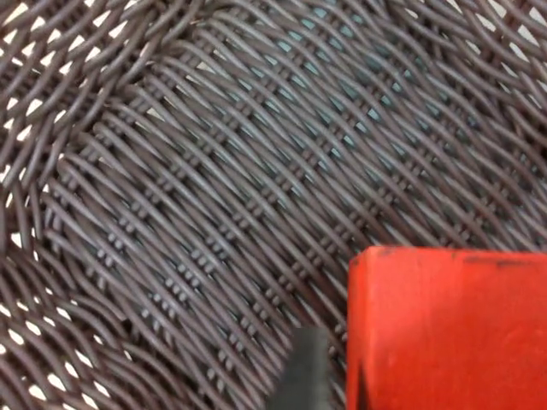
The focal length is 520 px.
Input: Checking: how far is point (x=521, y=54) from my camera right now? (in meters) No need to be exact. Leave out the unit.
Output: 0.15
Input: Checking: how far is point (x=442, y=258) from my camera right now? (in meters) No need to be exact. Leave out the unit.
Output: 0.10
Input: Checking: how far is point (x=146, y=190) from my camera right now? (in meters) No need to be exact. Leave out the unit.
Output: 0.16
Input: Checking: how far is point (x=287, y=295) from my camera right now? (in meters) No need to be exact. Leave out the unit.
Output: 0.15
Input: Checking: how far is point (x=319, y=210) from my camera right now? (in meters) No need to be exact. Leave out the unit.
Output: 0.16
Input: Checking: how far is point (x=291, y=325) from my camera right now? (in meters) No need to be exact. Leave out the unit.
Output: 0.15
